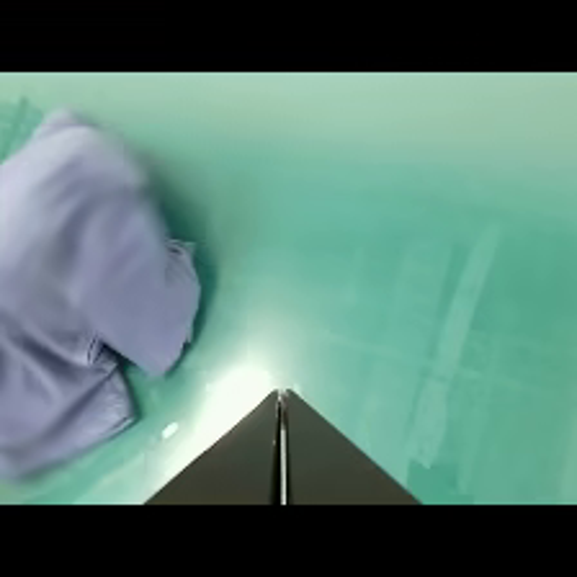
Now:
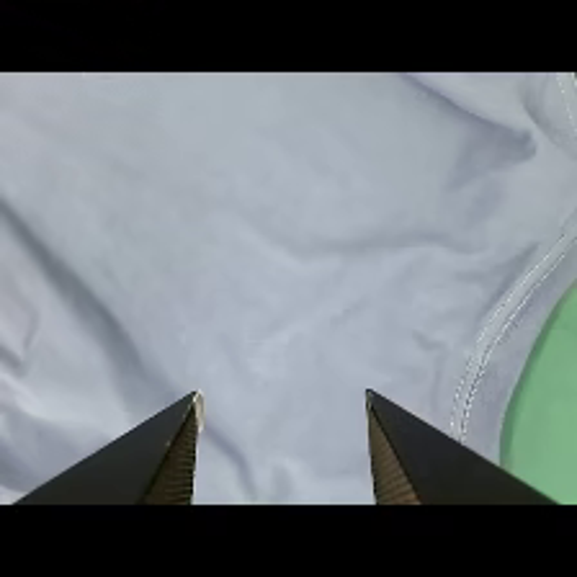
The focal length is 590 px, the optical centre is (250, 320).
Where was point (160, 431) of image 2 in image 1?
on the gripper
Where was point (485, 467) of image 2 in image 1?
on the gripper
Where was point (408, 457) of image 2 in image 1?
on the gripper
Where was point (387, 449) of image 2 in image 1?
on the gripper
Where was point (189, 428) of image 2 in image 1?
on the gripper
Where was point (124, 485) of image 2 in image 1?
on the gripper
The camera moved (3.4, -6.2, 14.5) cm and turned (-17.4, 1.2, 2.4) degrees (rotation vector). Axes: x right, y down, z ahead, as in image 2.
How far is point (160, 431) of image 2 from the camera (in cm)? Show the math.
Same point in image 1: it moves with the camera, so can't triangulate
Depth ≈ 13.7 cm
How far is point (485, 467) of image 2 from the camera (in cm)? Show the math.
Same point in image 1: it moves with the camera, so can't triangulate
Depth ≈ 11.6 cm
